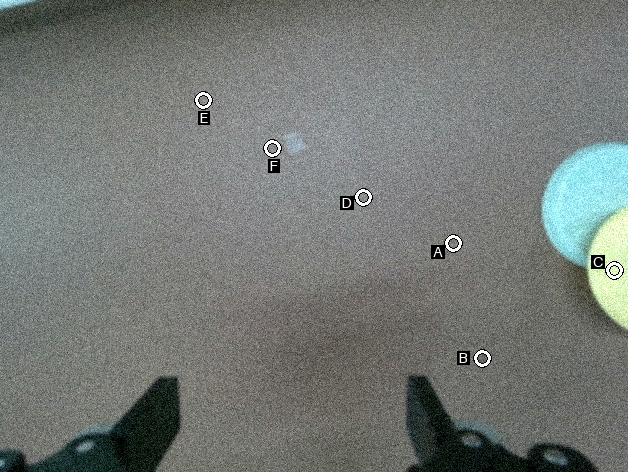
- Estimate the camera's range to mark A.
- about 0.567 meters
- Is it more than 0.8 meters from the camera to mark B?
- no
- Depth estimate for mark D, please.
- about 0.570 meters
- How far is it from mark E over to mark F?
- about 0.126 meters
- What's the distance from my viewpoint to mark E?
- about 0.573 meters
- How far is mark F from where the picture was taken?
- about 0.572 meters
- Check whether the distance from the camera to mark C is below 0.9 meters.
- yes
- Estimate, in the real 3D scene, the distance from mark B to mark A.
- about 0.182 meters
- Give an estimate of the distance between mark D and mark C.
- about 0.367 meters
